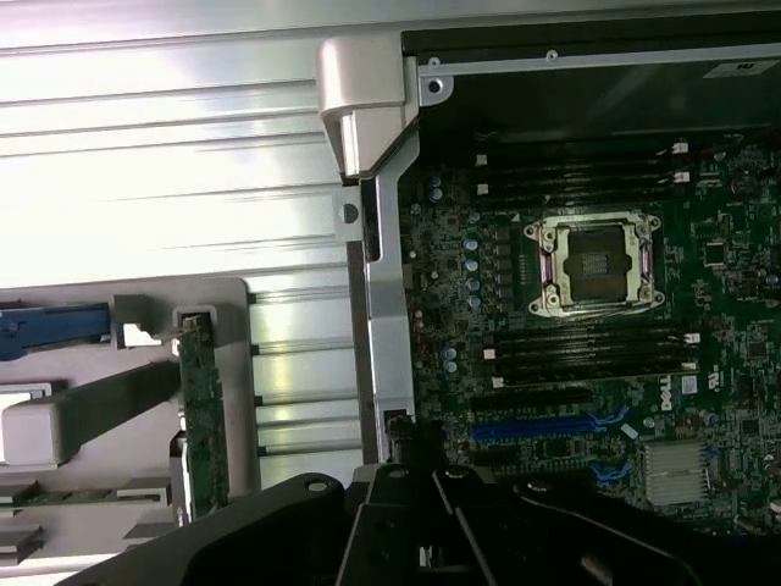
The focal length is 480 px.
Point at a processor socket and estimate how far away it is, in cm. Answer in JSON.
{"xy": [594, 255], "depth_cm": 35.1}
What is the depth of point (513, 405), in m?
0.352
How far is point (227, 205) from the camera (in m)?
0.365
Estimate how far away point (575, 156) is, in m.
0.349
